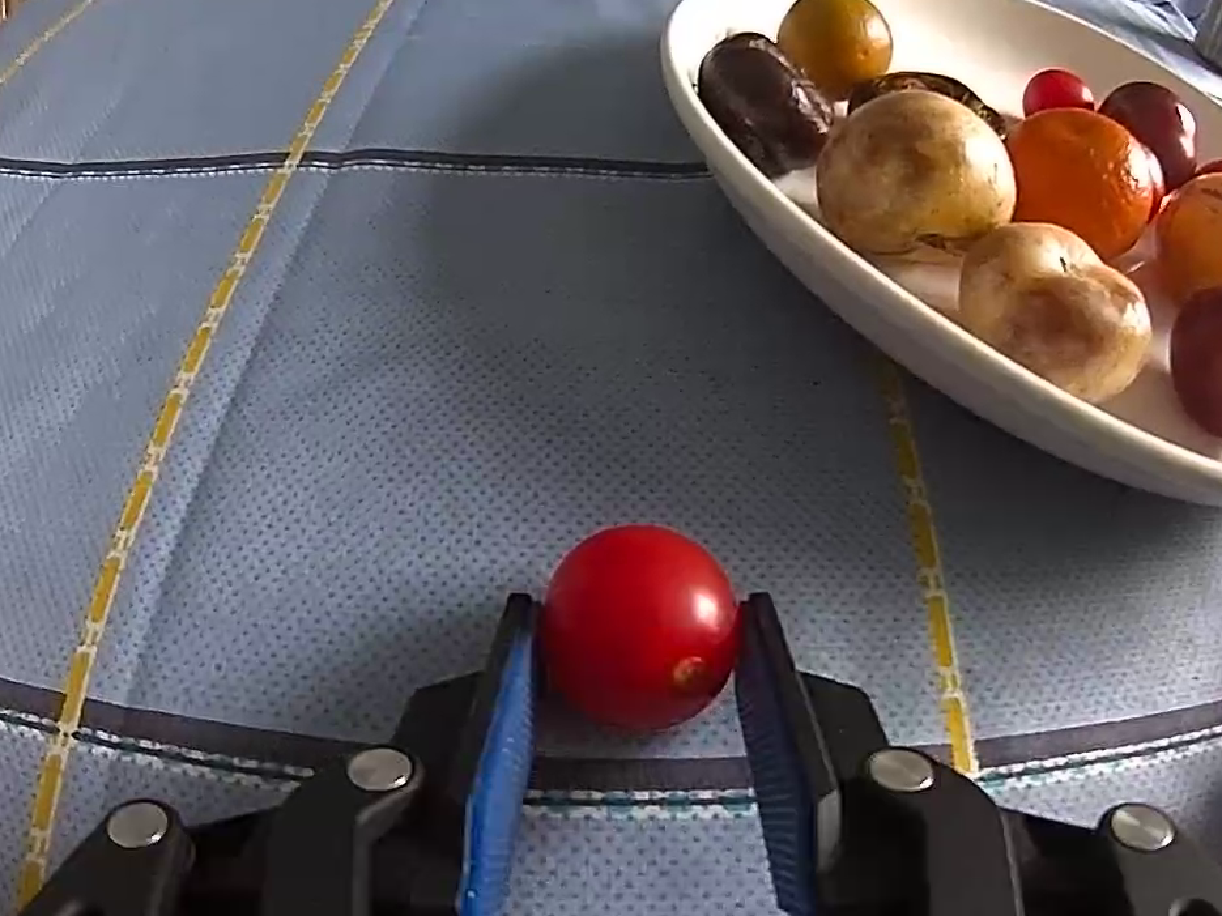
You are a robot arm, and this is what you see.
Prompt: I need the width of the glossy red tomato seen at 639,627. Use millimetres.
Response: around 28 millimetres

Prompt: Given the white oval bowl seen at 1029,425 and the blue tablecloth seen at 258,373, return the one farther from the camera.
Response: the blue tablecloth

Prompt: For this image, determine the depth of the glossy red tomato seen at 639,627. Use millimetres.
Response: around 107 millimetres

